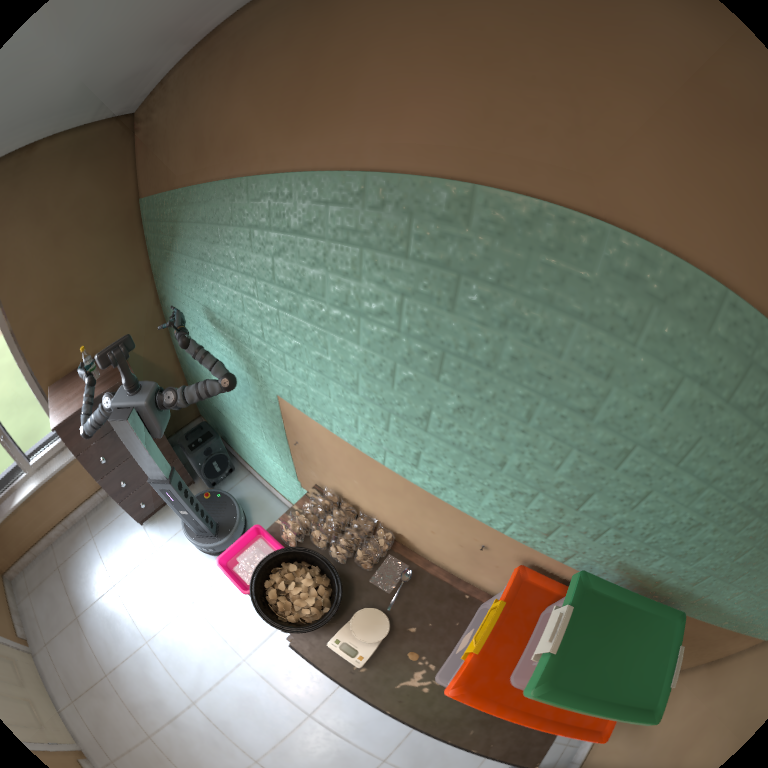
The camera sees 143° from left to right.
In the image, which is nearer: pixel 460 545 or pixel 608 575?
pixel 608 575

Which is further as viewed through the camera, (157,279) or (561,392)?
(157,279)

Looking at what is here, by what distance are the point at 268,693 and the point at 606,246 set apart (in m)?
2.246

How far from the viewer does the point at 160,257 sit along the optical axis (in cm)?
134.4

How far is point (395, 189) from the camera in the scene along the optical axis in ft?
1.526

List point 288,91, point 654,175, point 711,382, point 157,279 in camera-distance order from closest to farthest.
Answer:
point 654,175, point 711,382, point 288,91, point 157,279

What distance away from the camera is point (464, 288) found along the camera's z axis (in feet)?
1.625

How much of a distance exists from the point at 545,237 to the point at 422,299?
0.255 meters

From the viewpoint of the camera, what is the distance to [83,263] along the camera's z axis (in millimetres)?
1114

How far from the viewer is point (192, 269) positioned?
1118mm

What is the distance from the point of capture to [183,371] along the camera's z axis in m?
2.109

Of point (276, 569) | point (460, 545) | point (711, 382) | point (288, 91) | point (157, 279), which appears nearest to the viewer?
point (711, 382)

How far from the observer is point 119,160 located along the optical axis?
982 mm

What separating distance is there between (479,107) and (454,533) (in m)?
1.095

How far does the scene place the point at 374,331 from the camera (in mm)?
673

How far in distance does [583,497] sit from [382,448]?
56.4 cm

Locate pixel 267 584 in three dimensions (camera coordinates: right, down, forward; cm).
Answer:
(-44.3, 76.3, 93.7)

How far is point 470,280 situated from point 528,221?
0.143m

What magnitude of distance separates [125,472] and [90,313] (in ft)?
3.451

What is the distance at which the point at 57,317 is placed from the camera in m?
1.079

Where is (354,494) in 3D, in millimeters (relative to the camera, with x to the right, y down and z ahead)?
(-121, 454, 1202)

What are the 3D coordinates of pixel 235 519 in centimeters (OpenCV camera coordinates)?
(-94.0, 85.8, 165.9)

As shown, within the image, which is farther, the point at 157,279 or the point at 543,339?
the point at 157,279
